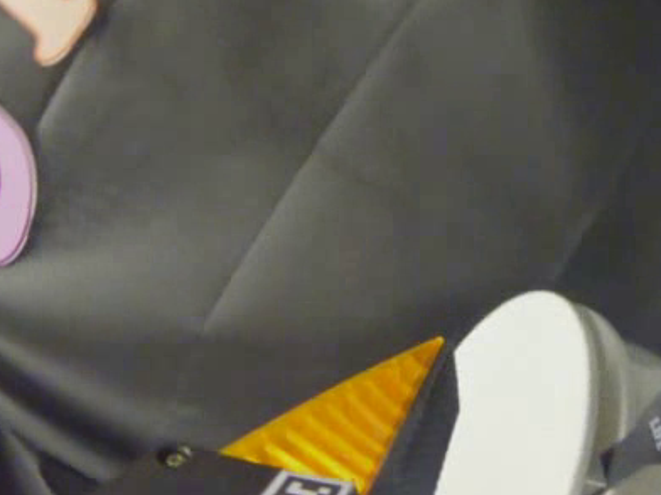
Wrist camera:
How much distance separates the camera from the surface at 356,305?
The surface at 356,305 sits about 72.9 cm away.
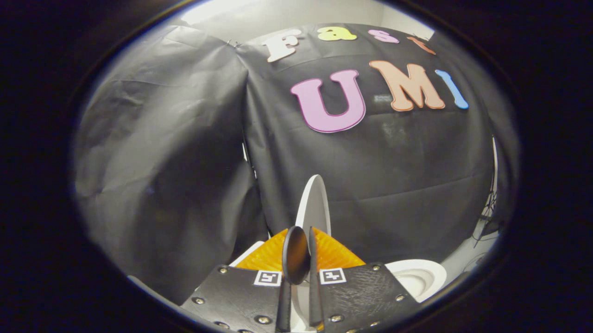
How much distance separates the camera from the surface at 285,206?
The surface at 285,206 sits about 64.7 cm away.
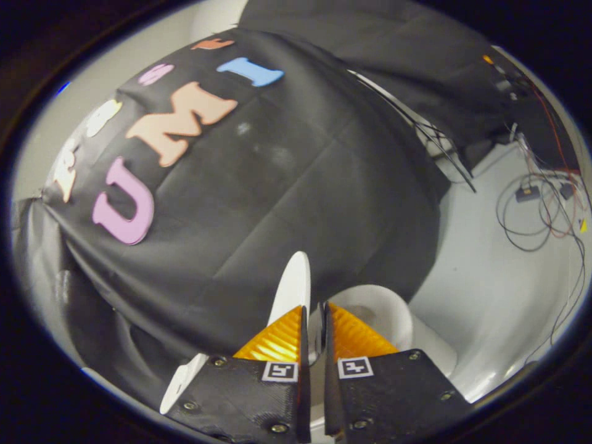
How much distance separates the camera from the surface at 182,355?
The surface at 182,355 sits about 50.1 cm away.
